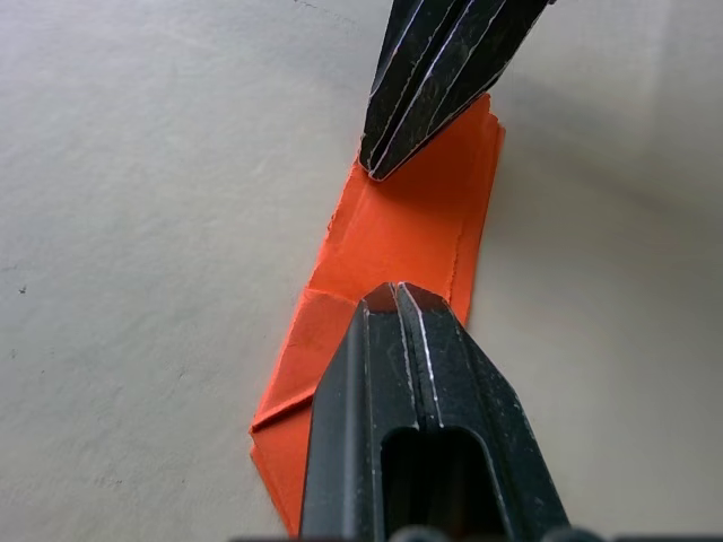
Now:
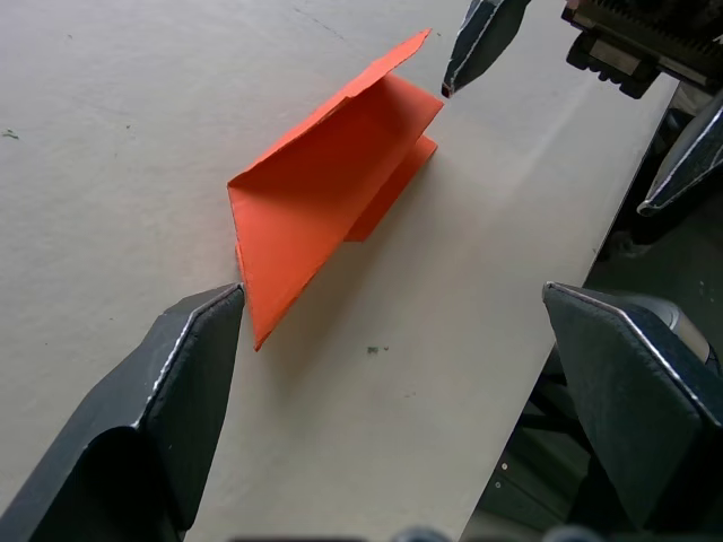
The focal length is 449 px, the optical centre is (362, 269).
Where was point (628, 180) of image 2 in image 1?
out of view
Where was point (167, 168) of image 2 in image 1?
[102, 347]
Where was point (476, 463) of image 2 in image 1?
out of view
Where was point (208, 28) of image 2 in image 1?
[107, 65]
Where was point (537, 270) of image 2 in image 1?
out of view
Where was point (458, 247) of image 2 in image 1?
[599, 301]
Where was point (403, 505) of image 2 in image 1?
out of view
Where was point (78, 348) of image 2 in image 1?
out of view
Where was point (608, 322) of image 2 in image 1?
on the gripper
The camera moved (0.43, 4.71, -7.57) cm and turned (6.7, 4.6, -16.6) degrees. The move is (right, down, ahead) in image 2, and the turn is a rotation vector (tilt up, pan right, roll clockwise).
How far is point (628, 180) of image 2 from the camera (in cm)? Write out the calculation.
In image 1: out of view, so can't triangulate
Estimated depth ≈ 25.5 cm
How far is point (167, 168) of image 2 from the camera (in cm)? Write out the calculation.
In image 1: (102, 347)
Lens distortion: small
With the camera's turn undone = (102, 347) rotated by (-6.7, -4.6, 16.6) degrees = (26, 318)
Shift in y = 318 − 168 = 150 px
Pixels from centre = 318 − 269 = 49 px
Depth = (focal length × move down − pixels from centre × move ahead) ÷ shift = (449 × 4.71 − 49 × (-7.57)) ÷ 150 = (2114.79 − (-370.93)) ÷ 150 = 2485.72 ÷ 150 = 16.6 cm
